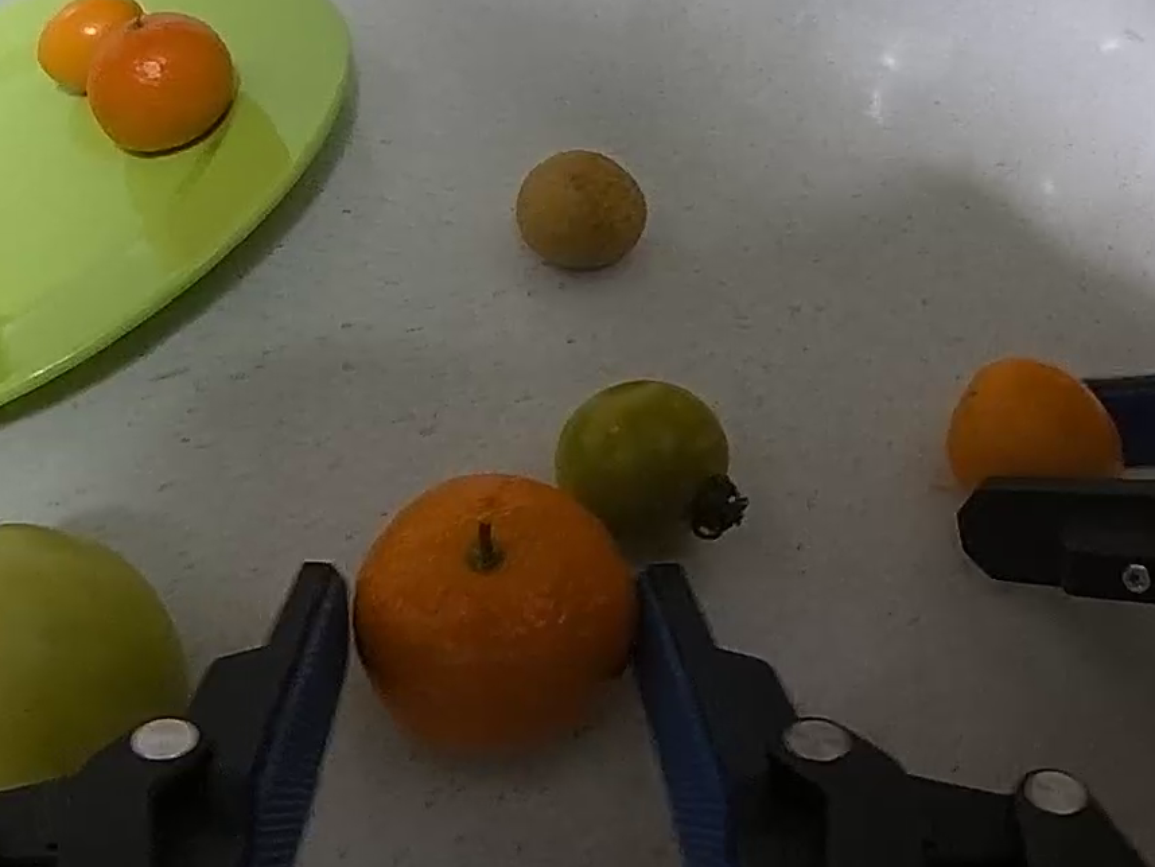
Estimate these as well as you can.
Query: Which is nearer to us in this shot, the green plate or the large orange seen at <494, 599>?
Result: The large orange.
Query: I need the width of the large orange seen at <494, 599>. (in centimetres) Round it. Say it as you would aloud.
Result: Four centimetres.
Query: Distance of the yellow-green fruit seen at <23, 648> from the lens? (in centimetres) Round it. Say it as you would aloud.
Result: Nine centimetres.
